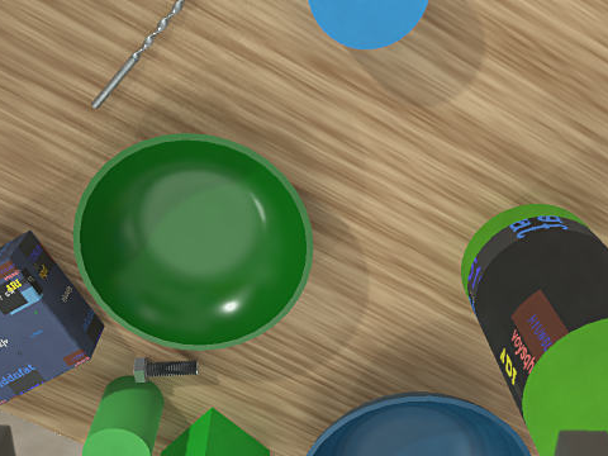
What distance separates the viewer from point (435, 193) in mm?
348

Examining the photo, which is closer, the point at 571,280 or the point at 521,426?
the point at 571,280

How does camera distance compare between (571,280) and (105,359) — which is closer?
(571,280)

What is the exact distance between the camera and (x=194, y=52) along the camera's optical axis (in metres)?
0.32

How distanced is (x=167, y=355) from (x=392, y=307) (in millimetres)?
118

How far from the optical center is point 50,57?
0.32 m

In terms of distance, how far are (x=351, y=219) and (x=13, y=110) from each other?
163 mm

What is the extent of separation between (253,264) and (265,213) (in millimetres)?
27

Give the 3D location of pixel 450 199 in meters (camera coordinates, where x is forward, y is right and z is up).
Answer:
(0.349, 0.069, 0.013)

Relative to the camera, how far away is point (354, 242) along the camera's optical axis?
35.7cm

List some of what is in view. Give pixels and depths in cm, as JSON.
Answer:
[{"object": "bolt", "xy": [162, 369], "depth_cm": 37.4}, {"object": "bowl", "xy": [193, 241], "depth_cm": 35.1}, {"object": "cylinder", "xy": [126, 419], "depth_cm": 35.3}, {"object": "bottle", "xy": [578, 335], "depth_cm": 25.6}]

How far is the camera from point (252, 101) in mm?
328

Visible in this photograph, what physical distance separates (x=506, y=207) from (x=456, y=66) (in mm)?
73

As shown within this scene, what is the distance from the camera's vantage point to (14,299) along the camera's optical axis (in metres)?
0.33

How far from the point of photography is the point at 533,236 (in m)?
0.32

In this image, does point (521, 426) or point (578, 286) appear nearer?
point (578, 286)

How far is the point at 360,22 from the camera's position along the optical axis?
0.952ft

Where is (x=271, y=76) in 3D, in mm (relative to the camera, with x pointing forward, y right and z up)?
(324, -14, 67)
